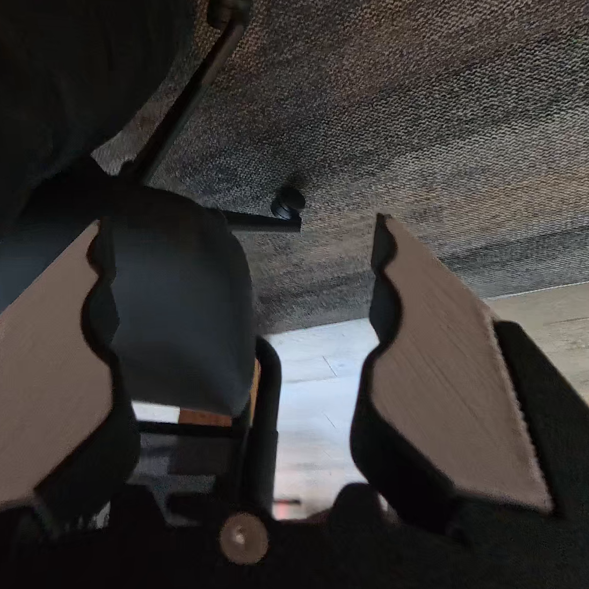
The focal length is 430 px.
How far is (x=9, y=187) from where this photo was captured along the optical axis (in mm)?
245

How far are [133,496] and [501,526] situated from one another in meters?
0.049

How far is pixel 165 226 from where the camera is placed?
1.223 ft

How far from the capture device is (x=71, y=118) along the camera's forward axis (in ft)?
0.982

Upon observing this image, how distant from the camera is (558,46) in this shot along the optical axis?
0.665 metres

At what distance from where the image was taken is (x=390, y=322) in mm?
101

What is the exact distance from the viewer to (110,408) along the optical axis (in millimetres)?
70

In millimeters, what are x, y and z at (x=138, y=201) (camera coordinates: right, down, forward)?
(-141, -85, 366)

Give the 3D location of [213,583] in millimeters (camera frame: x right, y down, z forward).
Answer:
(-9, 32, 50)

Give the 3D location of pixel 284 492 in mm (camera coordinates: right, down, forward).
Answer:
(-95, 1327, 3079)

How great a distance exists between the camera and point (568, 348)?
137.1 cm

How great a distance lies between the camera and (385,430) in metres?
0.073

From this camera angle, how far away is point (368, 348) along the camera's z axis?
141.0 cm
